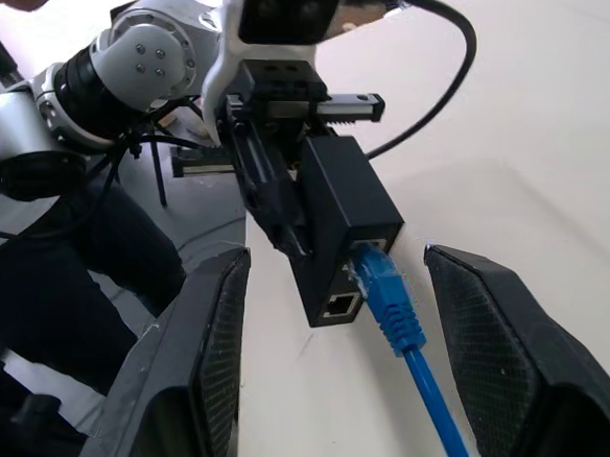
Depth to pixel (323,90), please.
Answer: Roughly 17.3 centimetres.
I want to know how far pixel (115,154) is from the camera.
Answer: 30.0 centimetres, roughly.
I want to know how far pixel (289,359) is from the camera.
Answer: Depth: 24.4 centimetres.
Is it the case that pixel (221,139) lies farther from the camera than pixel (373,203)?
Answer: Yes.
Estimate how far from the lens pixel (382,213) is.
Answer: Somewhere near 12.7 centimetres.
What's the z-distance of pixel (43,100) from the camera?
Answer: Its depth is about 25.2 centimetres.
